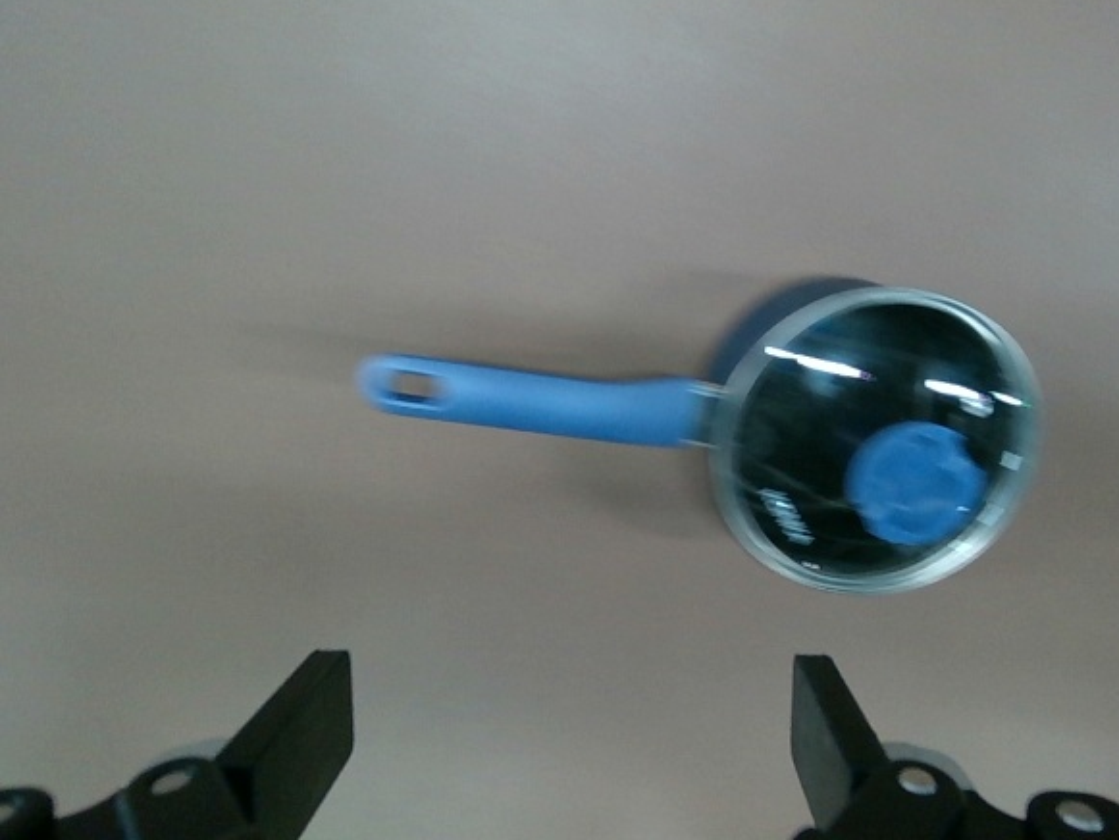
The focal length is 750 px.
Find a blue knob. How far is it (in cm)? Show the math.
Pixel: (913, 482)
Endpoints: (884, 430), (946, 536)
Span in pixels = sqrt((946 - 884)^2 + (536 - 430)^2) = 123 px
True span: about 6.0 cm
Distance = focal length * true span / span in pixels = 750 * 6.0 / 123 = 36.6 cm
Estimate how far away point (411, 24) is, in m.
0.396
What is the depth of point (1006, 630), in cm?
52.7
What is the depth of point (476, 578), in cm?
48.8
